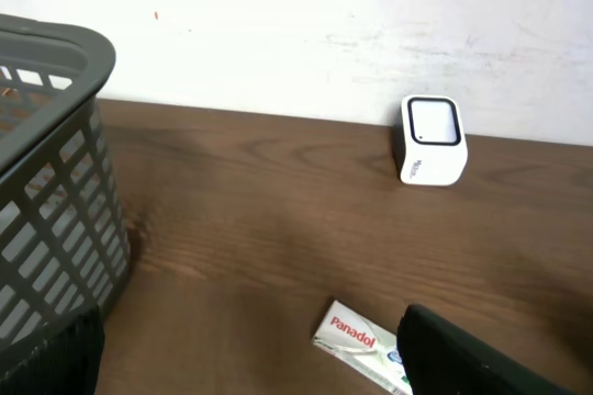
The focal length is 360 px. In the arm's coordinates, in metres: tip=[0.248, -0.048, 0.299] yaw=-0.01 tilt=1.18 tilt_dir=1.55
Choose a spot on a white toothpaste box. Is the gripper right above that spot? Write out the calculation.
White toothpaste box: pixel (349, 336)
Where the gripper would land: below the image
Error right in the image ≈ 0.110 m
Error up in the image ≈ 0.099 m
Image right, in the arm's axes = (cos(yaw), sin(yaw)) = (cos(-0.01), sin(-0.01)) = (1.000, -0.010)
Image up, in the arm's axes = (-sin(yaw), cos(yaw)) = (0.010, 1.000)
Move = error right * image right + error up * image up = 0.110 * (1.000, -0.010) + 0.099 * (0.010, 1.000) = (0.111, 0.098) m
Goal = tip + move = (0.248, -0.048) + (0.111, 0.098) = (0.359, 0.050) m
Length of the move = sqrt(0.111^2 + 0.098^2) = 0.148 m
Lined up (within 0.02 m)? 0.148 >= 0.02, so no
